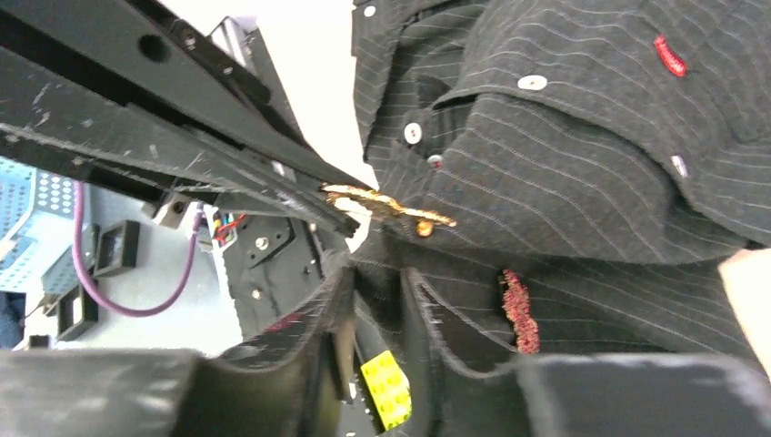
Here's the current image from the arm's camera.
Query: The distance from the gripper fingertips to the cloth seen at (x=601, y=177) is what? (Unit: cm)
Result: 11.0 cm
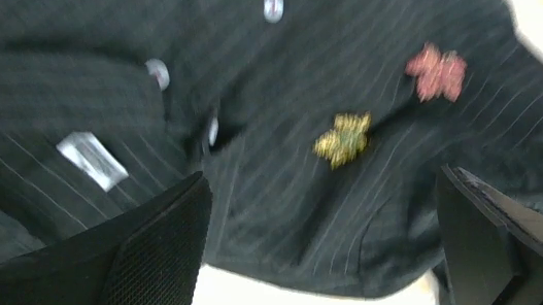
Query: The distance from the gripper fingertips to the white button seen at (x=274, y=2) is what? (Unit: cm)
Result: 14.8 cm
